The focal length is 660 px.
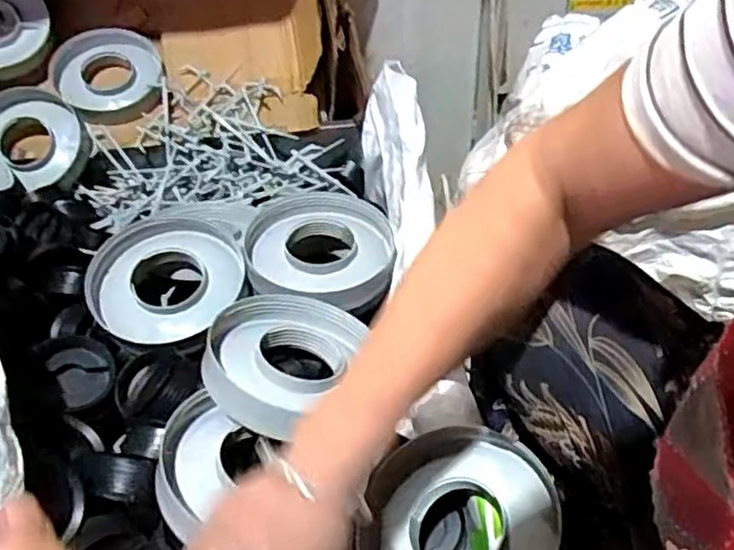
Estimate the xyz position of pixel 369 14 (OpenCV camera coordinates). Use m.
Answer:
(0.006, -0.386, 1.000)

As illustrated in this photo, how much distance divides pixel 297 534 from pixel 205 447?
263 mm

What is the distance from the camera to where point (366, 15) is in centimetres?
99.3

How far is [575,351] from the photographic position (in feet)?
1.38

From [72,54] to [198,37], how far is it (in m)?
0.19

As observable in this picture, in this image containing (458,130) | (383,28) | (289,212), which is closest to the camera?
(289,212)

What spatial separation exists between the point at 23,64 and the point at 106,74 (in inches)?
4.85

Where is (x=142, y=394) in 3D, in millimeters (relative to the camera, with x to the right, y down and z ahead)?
(-217, 116, 652)

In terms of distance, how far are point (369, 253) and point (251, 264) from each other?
0.12 metres

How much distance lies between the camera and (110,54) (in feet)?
3.57

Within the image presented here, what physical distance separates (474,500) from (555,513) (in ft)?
0.25

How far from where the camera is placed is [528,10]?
93.5 centimetres

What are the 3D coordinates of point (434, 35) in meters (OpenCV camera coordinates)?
(0.113, -0.393, 1.101)

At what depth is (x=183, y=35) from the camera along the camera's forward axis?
3.737ft

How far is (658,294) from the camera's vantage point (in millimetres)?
423

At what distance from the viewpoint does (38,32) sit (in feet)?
3.52

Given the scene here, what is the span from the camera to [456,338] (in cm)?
34.0

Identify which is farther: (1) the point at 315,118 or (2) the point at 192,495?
(1) the point at 315,118

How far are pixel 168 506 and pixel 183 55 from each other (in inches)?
32.47

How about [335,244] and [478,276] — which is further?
[335,244]

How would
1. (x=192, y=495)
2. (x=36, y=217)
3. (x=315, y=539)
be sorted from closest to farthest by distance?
(x=315, y=539), (x=192, y=495), (x=36, y=217)

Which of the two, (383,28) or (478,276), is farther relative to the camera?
(383,28)

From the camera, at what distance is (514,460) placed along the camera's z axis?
515mm
